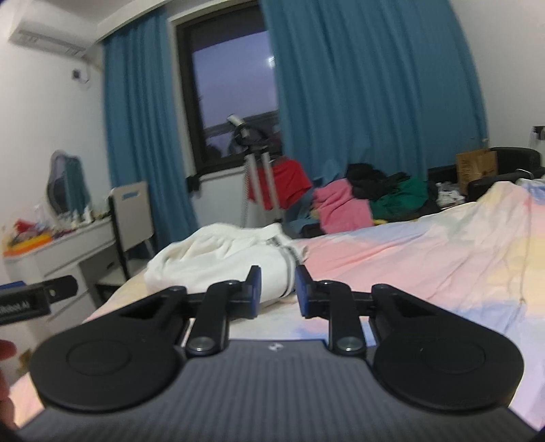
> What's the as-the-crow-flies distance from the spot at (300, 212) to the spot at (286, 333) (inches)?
48.7 in
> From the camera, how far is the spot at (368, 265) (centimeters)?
49.3 cm
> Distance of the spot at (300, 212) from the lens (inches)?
61.7 in
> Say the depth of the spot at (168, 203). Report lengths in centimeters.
183.3 cm
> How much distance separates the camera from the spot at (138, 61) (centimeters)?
157.7 cm
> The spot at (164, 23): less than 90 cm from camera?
no
